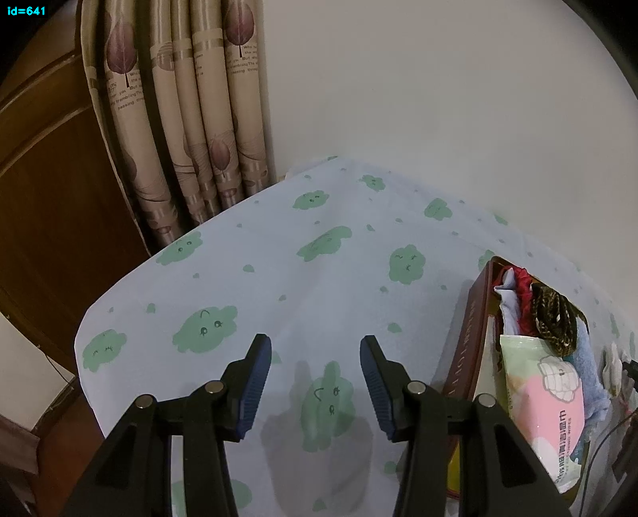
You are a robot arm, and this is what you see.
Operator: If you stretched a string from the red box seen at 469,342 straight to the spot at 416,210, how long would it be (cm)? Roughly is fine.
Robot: 24 centimetres
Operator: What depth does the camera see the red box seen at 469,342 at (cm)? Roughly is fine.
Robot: 17 centimetres
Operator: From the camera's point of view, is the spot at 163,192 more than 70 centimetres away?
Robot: no
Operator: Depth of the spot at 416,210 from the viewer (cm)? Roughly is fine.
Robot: 35 centimetres
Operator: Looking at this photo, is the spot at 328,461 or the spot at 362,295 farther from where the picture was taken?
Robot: the spot at 362,295
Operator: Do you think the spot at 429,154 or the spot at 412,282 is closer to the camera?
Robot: the spot at 412,282
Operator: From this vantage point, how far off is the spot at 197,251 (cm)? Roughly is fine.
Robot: 27 centimetres
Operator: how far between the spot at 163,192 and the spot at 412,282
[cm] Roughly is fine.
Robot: 56 centimetres
